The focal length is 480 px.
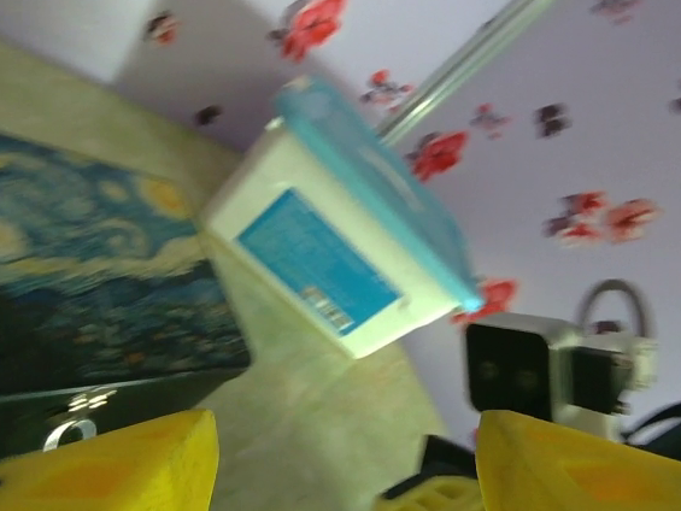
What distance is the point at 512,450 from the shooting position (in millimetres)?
76

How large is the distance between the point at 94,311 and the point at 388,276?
0.338 meters

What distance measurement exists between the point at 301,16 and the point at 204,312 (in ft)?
1.580

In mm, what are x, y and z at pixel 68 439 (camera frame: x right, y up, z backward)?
(-148, -100, -255)

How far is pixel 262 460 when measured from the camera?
1.323ft

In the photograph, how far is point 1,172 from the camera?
10.83 inches

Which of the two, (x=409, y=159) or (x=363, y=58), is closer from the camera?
(x=363, y=58)

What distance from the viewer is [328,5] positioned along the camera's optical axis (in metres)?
0.648

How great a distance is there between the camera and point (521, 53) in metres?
0.797

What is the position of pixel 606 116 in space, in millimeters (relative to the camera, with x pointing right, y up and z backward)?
(404, 211, -711)

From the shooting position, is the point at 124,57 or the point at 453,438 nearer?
the point at 124,57

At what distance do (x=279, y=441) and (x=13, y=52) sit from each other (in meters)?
0.483

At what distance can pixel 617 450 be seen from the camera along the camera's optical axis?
7.3 centimetres

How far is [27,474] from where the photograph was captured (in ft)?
0.217

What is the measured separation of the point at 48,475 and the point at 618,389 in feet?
0.610

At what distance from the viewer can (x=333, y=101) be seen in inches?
24.67

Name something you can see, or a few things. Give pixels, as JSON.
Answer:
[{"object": "small silvery ring", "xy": [70, 432]}]
